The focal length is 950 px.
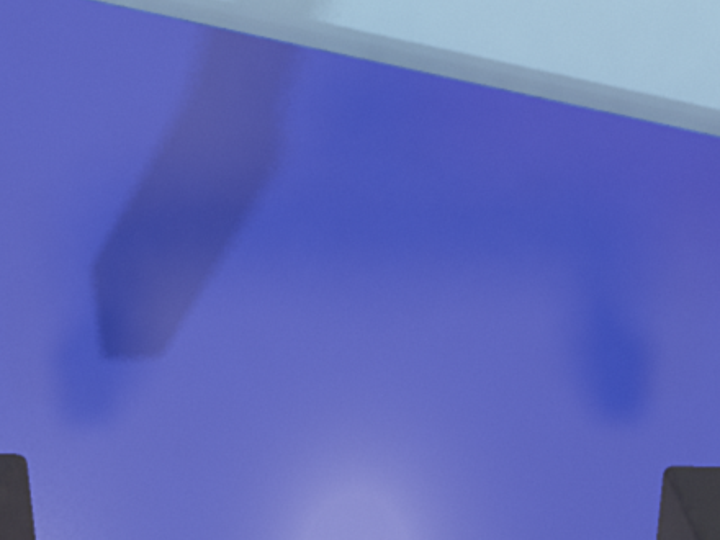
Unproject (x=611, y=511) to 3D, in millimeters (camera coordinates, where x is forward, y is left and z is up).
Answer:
(162, -44, -42)

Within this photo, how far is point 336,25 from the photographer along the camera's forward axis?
140mm

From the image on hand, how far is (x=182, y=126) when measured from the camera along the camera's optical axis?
143 mm

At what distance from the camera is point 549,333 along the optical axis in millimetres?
152

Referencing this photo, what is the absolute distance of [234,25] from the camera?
0.140 m

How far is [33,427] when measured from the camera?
161 mm

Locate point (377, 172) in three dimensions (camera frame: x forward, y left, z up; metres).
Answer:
(0.144, -0.003, 0.015)

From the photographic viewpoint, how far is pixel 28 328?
0.508 feet

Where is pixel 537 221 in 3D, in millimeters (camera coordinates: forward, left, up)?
(145, -28, 8)

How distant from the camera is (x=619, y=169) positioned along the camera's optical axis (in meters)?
0.142

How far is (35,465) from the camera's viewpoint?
0.535 ft

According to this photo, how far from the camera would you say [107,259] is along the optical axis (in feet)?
0.493
